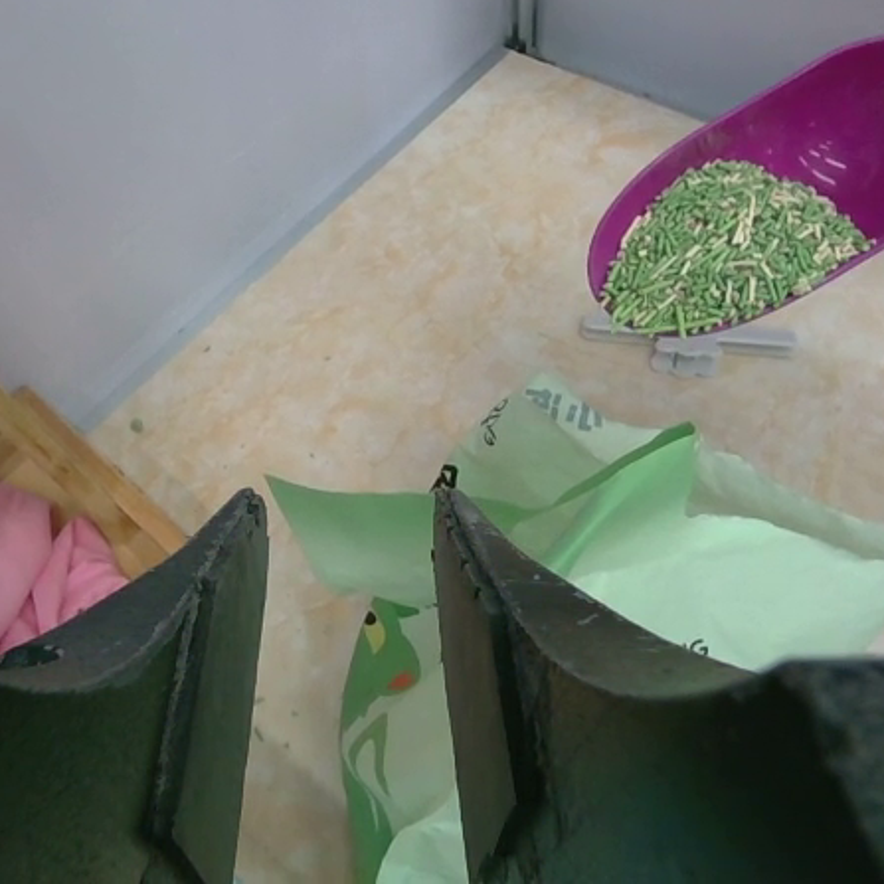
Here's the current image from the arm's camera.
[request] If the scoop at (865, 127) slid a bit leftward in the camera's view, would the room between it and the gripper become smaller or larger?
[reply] smaller
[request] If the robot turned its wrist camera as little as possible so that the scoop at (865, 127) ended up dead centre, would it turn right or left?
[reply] right
